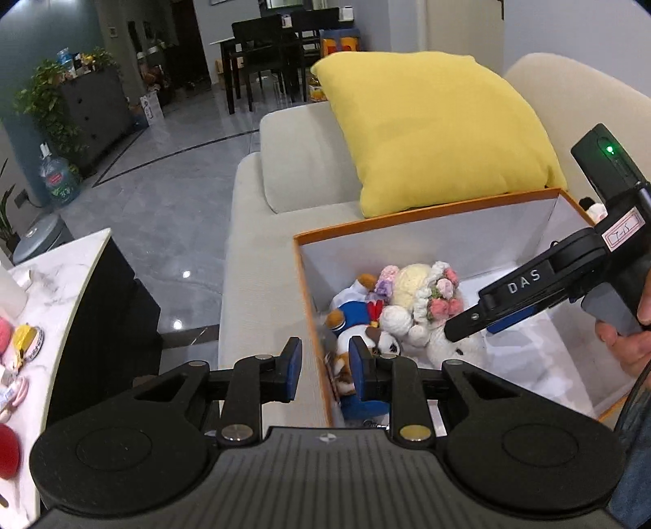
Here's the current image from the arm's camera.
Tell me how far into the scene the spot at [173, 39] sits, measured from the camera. 259.8 cm
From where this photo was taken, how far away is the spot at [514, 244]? 25.7 cm
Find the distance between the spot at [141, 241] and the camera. 106.4 cm
